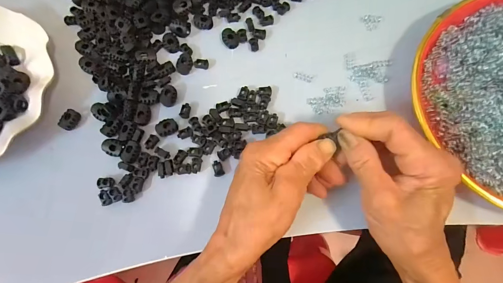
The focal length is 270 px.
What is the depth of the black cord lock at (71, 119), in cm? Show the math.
Edges: (75, 110), (64, 129)
Actual size ≈ 2.2 cm
Apparent size = √((75 − 64)² + (129 − 110)²) = 22 px
Distance = focal length × actual size ÷ apparent size = 270 × 2.2 ÷ 22 = 27.0 cm
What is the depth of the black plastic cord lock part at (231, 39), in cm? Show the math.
Edges: (230, 28), (230, 49)
Actual size ≈ 2.3 cm
Apparent size = 49 − 28 = 21 px
Distance = focal length × actual size ÷ apparent size = 270 × 2.3 ÷ 21 = 29.6 cm
